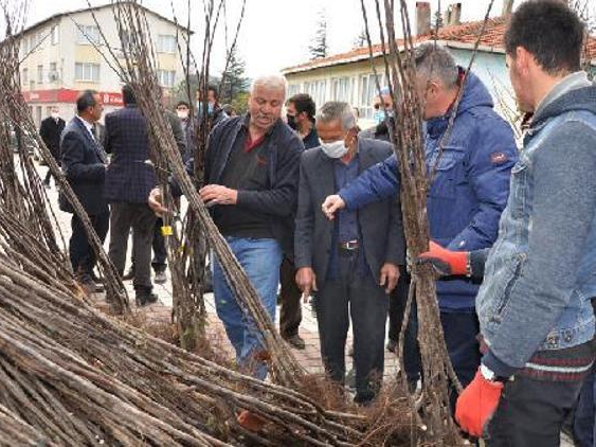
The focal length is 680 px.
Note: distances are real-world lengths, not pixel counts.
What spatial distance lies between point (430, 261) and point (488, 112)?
0.86m

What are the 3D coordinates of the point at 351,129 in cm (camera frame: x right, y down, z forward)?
(29, -50, 361)

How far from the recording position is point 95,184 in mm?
5992

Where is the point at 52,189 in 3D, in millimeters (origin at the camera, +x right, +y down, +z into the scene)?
(-5257, -737, 14772)

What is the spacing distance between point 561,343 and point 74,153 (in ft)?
16.0

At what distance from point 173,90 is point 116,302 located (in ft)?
7.50

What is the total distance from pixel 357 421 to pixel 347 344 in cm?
271

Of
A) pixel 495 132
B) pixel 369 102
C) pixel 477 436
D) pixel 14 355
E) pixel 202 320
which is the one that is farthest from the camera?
pixel 369 102

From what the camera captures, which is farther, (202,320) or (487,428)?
(202,320)

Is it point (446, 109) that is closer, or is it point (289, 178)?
point (446, 109)

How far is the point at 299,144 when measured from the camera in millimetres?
3681

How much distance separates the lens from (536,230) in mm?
1694

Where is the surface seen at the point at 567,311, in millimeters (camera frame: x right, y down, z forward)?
(738, 242, 1851)

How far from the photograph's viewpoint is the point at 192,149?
11.4 ft

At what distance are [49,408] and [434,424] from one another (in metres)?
1.16

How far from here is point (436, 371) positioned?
7.01ft

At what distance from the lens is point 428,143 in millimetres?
2872

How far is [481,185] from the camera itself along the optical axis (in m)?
2.64

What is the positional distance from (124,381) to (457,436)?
1.05 m

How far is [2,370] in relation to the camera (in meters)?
1.61

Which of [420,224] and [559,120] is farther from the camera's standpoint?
[420,224]

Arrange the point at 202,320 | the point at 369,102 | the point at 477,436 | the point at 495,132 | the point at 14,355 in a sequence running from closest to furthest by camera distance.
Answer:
the point at 14,355
the point at 477,436
the point at 495,132
the point at 202,320
the point at 369,102

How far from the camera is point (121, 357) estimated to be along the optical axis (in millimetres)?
1908
